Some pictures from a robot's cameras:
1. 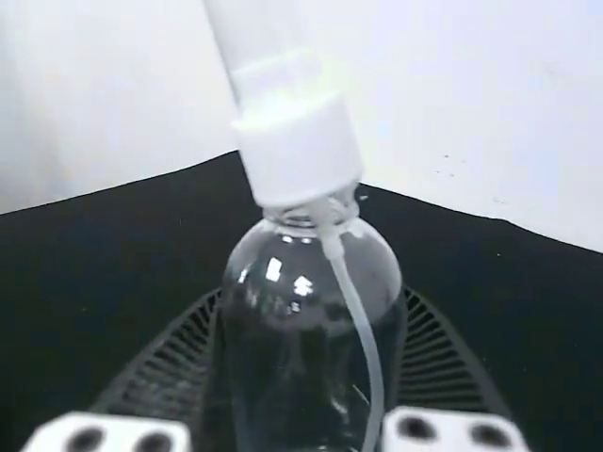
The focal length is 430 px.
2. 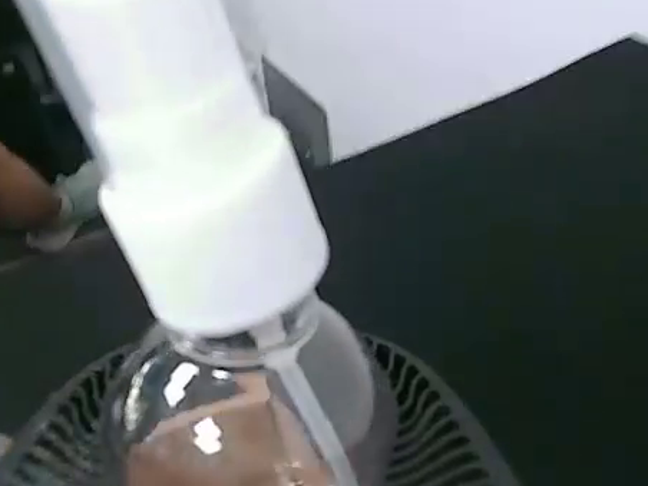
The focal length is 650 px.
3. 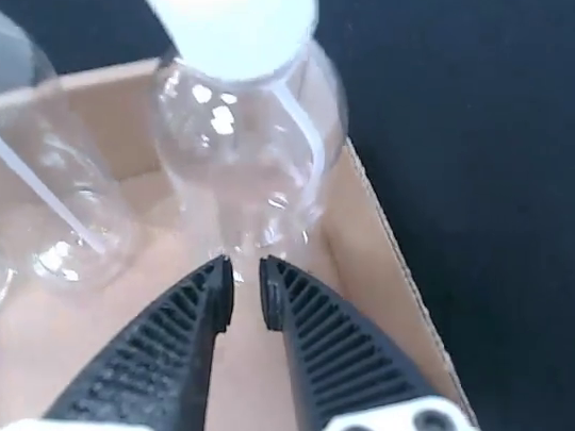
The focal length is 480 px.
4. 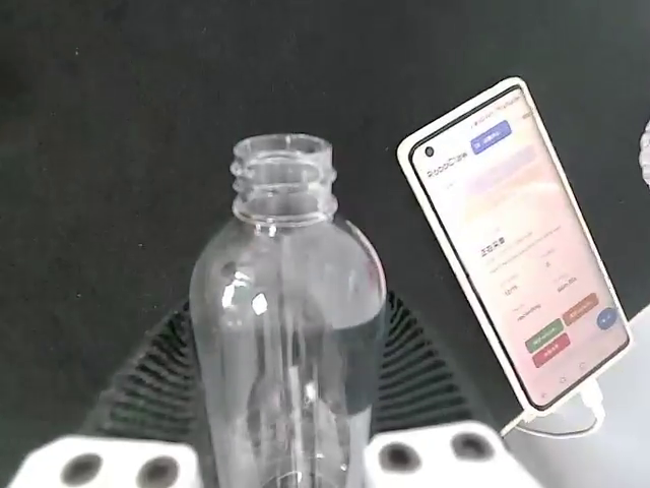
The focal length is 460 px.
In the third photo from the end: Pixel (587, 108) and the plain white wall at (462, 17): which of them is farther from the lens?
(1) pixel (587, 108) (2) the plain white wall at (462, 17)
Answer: 2
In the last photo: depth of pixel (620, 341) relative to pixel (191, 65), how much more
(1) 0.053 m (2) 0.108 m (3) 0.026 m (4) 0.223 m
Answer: 1
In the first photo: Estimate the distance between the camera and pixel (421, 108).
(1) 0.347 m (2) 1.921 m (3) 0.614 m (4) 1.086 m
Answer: 1
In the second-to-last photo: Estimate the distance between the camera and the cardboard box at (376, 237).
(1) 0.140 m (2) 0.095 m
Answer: 1
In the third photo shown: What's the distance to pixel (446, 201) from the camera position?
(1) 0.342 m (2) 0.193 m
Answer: 2
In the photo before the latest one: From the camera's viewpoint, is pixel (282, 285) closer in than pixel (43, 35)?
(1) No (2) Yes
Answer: 2
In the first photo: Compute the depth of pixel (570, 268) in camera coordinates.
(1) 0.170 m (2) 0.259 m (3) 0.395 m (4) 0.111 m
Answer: 2
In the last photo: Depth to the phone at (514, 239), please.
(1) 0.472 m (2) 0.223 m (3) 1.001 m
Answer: 2
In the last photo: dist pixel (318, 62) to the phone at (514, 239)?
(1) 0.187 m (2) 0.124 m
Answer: 2
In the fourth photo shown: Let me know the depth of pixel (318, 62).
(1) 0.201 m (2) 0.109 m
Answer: 1
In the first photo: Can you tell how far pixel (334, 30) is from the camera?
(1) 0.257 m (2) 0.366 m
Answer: 2
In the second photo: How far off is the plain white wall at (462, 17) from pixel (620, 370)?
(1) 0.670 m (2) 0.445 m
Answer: 2
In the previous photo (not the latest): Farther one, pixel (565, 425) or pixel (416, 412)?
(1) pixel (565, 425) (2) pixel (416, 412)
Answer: 1
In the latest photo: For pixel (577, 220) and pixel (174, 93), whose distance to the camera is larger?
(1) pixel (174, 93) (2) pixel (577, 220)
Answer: 2
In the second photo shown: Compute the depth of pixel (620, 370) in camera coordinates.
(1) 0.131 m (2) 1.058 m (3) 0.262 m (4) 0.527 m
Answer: 3
